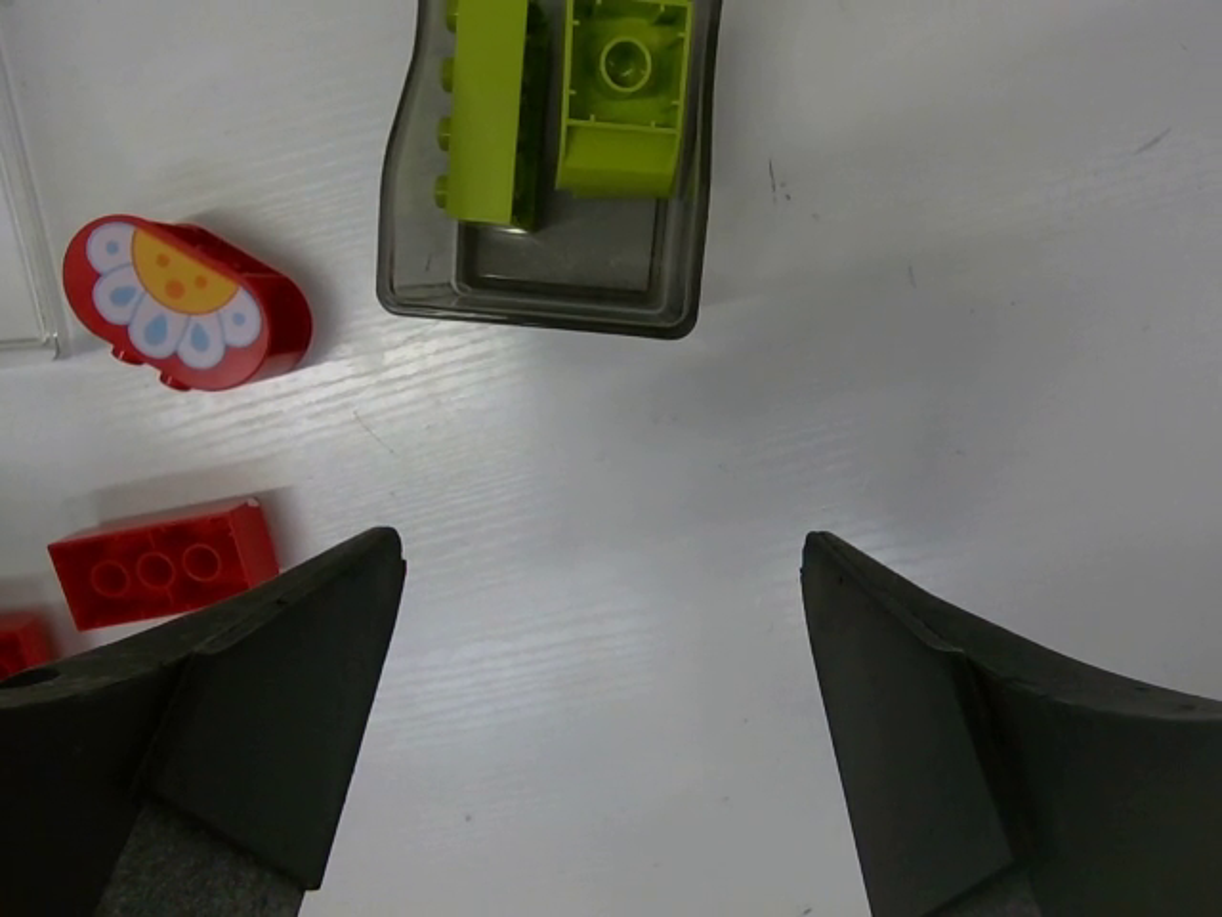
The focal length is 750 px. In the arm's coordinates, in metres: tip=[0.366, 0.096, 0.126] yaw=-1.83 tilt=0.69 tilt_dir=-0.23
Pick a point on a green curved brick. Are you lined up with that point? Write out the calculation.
Green curved brick: pixel (625, 46)
Where the gripper would land if lowered straight down: (622, 448)
Gap right in the image ≈ 0.003 m
Gap up in the image ≈ 0.115 m
Image right, in the arm's axes = (cos(yaw), sin(yaw)) = (cos(-1.83), sin(-1.83)) = (-0.256, -0.967)
Image up, in the arm's axes = (-sin(yaw), cos(yaw)) = (0.967, -0.256)
Move = gap right × image right + gap up × image up = 0.003 × (-0.256, -0.967) + 0.115 × (0.967, -0.256) = (0.110, -0.032) m
Goal = tip + move = (0.366, 0.096) + (0.110, -0.032) = (0.476, 0.064) m
Length of the move = √(0.110² + (-0.032)²) = 0.115 m
Lined up (within 0.02 m)? 0.115 ≥ 0.02, so no
